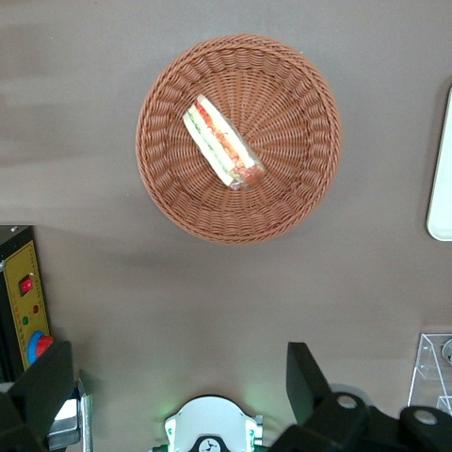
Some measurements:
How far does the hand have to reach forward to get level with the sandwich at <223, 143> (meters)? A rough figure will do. The sandwich at <223, 143>: 0.34 m.
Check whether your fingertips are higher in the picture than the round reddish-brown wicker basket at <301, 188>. No.
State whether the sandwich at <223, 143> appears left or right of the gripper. I'd say right.
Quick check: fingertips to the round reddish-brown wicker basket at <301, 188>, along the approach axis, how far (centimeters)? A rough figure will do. Roughly 41 cm ahead of the tips.
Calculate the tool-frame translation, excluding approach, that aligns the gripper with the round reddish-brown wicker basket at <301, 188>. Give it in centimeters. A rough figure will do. Go 16 cm to the right and 5 cm up.
